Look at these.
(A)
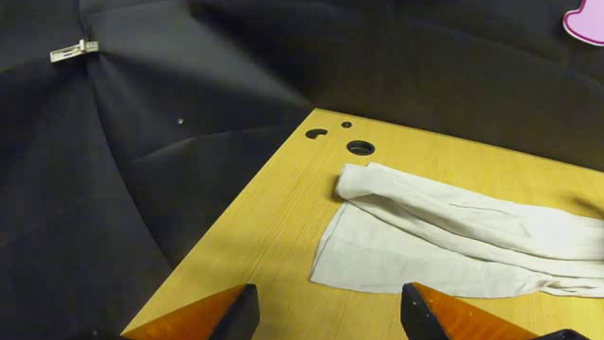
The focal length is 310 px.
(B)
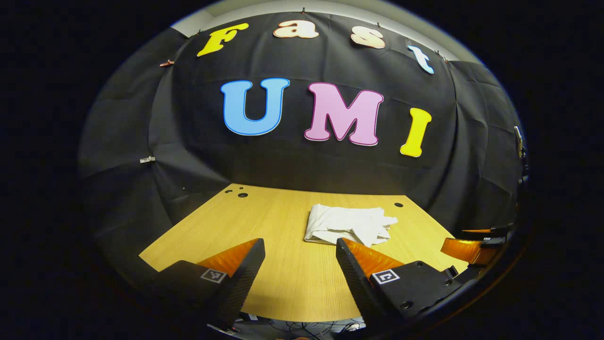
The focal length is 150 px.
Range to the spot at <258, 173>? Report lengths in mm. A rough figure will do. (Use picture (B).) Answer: 781 mm
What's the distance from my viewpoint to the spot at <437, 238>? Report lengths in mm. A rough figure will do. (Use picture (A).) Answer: 359 mm
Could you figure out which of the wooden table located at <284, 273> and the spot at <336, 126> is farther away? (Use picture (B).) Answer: The spot at <336, 126>
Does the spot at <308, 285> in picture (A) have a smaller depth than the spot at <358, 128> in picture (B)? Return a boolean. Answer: True
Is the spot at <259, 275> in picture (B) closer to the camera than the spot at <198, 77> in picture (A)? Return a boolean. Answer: True
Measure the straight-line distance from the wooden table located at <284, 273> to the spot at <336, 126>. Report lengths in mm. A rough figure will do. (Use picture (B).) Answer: 646 mm
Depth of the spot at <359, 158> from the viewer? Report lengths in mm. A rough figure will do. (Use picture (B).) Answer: 688 mm
